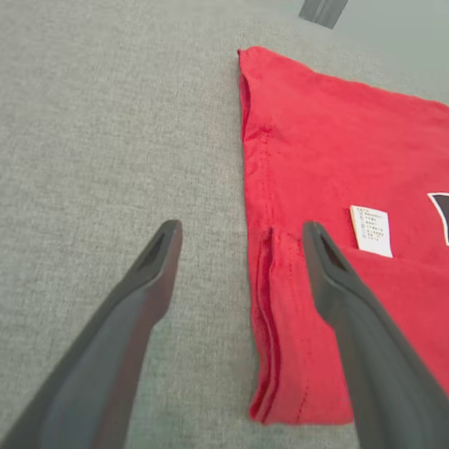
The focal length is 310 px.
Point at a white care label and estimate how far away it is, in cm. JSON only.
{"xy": [370, 219], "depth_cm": 19.0}
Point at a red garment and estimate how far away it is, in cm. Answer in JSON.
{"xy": [353, 144], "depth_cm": 22.6}
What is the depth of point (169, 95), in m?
0.204
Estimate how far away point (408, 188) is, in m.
0.216
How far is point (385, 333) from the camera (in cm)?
6.5
